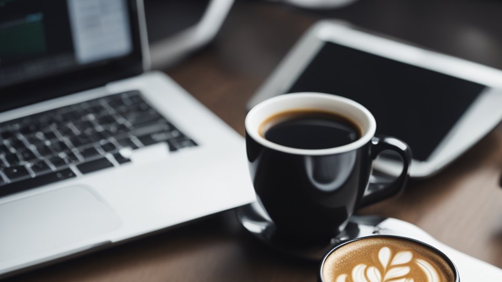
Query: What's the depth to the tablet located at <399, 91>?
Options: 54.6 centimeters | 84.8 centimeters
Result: 84.8 centimeters
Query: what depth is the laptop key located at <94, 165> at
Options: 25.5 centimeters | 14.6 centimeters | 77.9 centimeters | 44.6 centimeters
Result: 77.9 centimeters
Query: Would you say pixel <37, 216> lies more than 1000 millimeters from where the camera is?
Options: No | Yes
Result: No
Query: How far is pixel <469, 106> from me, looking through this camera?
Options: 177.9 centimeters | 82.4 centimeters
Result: 82.4 centimeters
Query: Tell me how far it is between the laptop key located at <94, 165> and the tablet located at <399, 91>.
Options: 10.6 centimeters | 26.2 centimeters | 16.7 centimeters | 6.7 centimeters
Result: 26.2 centimeters
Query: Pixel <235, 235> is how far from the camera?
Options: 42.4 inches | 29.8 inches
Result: 29.8 inches
